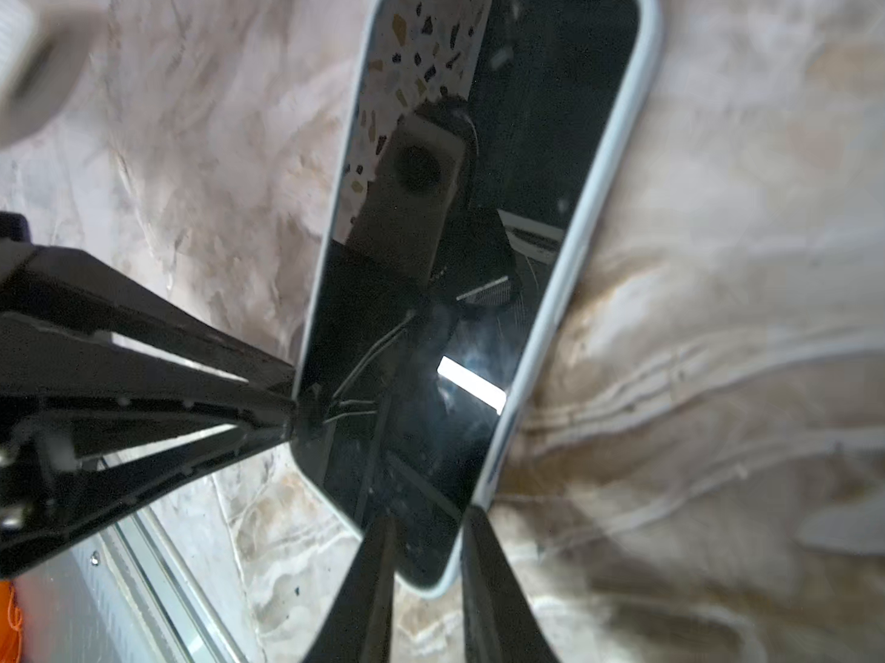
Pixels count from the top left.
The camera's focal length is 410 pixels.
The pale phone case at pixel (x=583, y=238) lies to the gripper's right.
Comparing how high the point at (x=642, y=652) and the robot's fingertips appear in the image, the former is lower.
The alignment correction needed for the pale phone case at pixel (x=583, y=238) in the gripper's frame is 1.4 inches to the right and 2.3 inches up.
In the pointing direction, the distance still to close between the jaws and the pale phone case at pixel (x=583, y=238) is 0.9 inches.
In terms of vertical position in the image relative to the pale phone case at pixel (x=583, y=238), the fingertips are further down.
